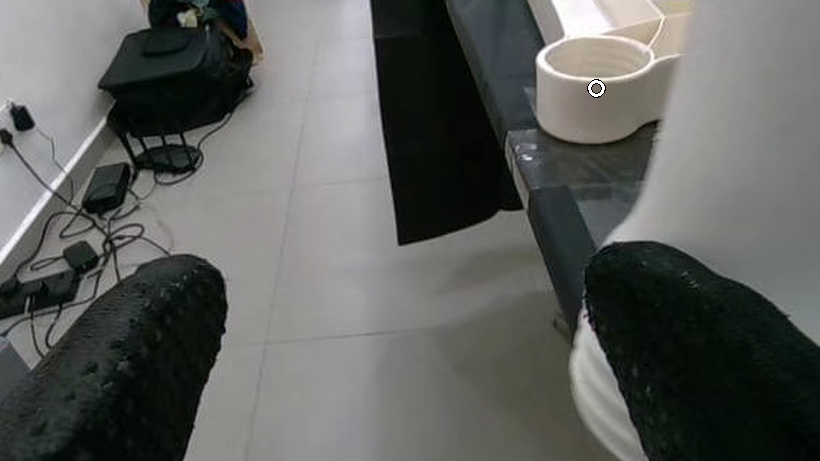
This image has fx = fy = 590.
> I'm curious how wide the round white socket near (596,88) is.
About 63 millimeters.
